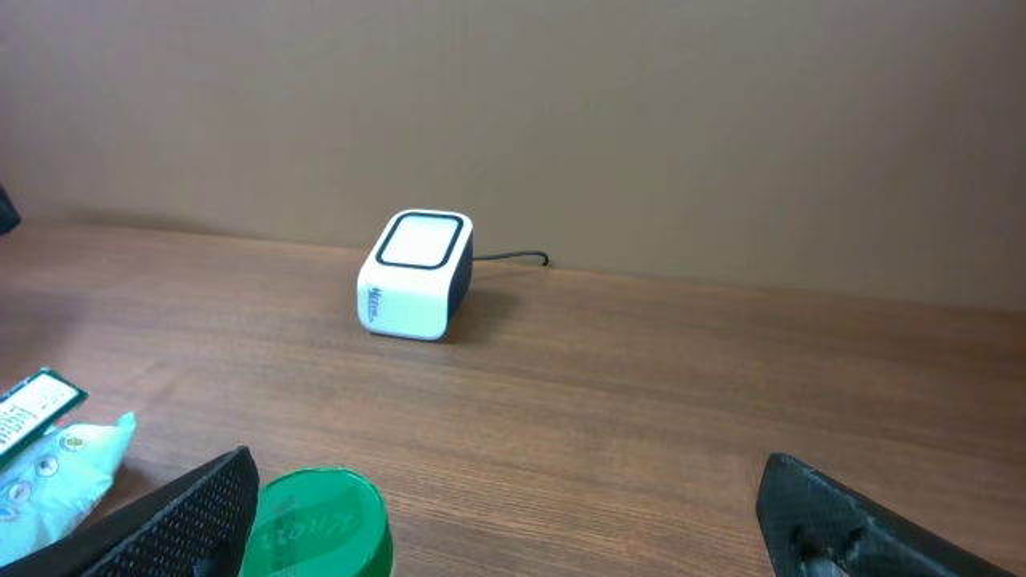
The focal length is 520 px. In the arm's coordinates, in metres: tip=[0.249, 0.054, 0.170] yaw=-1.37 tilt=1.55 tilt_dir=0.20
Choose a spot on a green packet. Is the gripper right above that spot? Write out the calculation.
Green packet: pixel (44, 395)
Spot straight below the gripper: below the image
Offset right in the image: about -0.279 m
Offset up in the image: about 0.177 m
Image right, in the arm's axes = (cos(yaw), sin(yaw)) = (cos(-1.37), sin(-1.37)) = (0.199, -0.980)
Image up, in the arm's axes = (-sin(yaw), cos(yaw)) = (0.980, 0.199)
Move = offset right * image right + offset up * image up = -0.279 * (0.199, -0.980) + 0.177 * (0.980, 0.199) = (0.118, 0.309) m
Target = tip + move = (0.249, 0.054) + (0.118, 0.309) = (0.367, 0.363) m
Length of the move = sqrt(0.118^2 + 0.309^2) = 0.331 m
Lined up (within 0.02 m)? 0.331 >= 0.02, so no
